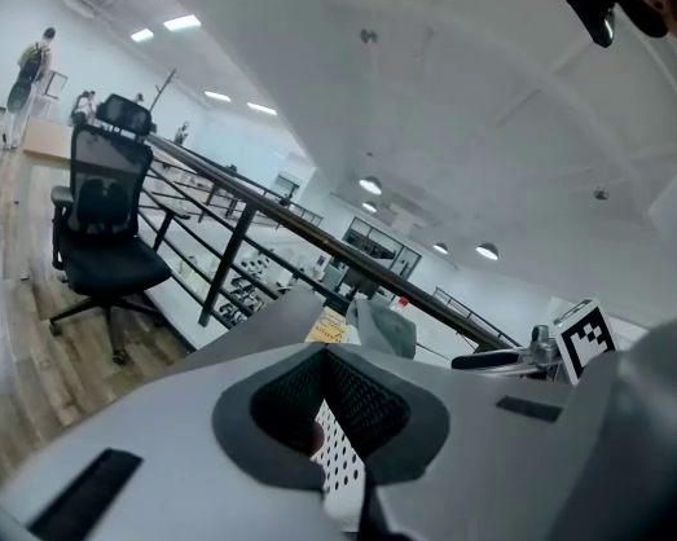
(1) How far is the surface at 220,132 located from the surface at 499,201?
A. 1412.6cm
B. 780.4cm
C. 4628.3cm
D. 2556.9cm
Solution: B.
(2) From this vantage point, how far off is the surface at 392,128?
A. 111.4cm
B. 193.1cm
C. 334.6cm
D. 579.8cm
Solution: C.
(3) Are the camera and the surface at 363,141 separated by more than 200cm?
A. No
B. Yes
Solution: B.
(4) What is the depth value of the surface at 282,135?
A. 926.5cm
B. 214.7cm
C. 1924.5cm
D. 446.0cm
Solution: D.
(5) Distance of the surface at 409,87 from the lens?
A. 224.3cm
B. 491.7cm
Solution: A.
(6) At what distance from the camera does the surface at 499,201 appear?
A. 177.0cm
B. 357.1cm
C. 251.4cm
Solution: B.
